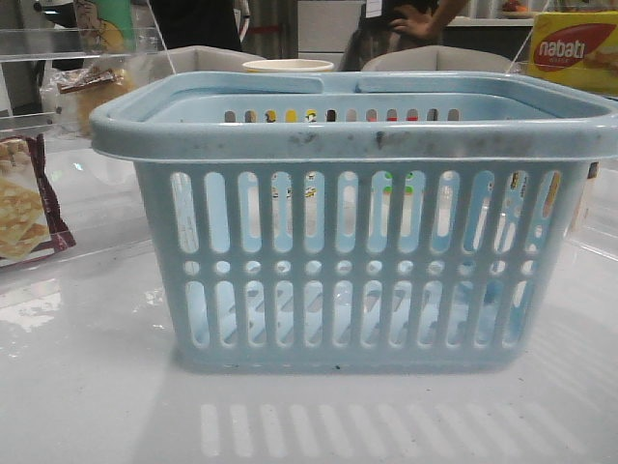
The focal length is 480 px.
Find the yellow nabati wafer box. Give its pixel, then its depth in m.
(579, 48), 0.583 m
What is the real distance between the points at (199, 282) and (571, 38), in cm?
55.8
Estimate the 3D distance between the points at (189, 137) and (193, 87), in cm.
21.6
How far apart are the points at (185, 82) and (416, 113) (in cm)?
21.3
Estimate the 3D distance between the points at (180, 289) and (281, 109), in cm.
21.3
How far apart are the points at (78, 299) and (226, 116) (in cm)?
21.4
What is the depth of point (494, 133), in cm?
23.9
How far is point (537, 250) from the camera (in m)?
0.292
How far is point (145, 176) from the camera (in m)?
0.277
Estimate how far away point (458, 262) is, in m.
0.294
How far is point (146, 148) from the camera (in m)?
0.242
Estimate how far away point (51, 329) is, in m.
0.388
